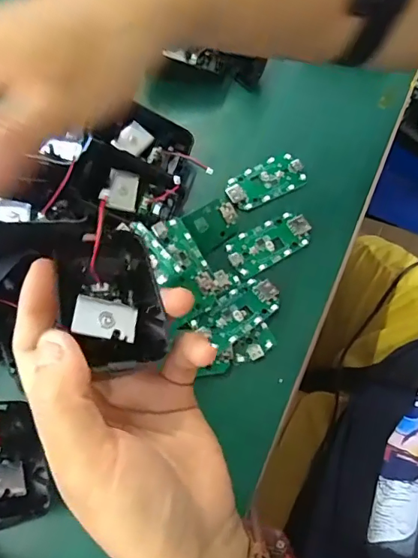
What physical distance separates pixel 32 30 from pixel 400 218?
710 millimetres

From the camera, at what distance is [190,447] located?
211mm

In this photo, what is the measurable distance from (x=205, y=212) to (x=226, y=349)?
0.100 m

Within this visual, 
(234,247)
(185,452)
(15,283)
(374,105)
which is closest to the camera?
(185,452)

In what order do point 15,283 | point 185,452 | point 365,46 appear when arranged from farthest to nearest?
point 15,283 > point 365,46 > point 185,452

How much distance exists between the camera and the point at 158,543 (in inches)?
6.84

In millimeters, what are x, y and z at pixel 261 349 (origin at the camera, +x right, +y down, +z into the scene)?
(35, 47, 313)

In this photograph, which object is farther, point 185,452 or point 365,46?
point 365,46

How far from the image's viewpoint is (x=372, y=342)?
0.487m

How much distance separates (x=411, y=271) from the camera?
0.517 meters

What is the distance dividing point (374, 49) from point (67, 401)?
249 mm

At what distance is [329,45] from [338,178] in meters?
0.153

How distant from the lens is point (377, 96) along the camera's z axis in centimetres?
39.4

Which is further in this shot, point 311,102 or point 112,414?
point 311,102

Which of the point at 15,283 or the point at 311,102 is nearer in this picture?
the point at 15,283

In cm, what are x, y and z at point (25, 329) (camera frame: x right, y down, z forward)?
(-8.1, 2.2, 21.1)

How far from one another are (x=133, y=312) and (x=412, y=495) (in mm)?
214

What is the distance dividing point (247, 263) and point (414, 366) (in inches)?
7.06

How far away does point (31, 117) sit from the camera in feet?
0.571

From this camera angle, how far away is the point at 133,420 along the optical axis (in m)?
0.216

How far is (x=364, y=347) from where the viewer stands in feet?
1.602

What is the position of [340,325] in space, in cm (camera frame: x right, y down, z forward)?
(14.8, 5.2, 52.4)

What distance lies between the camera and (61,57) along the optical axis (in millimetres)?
179
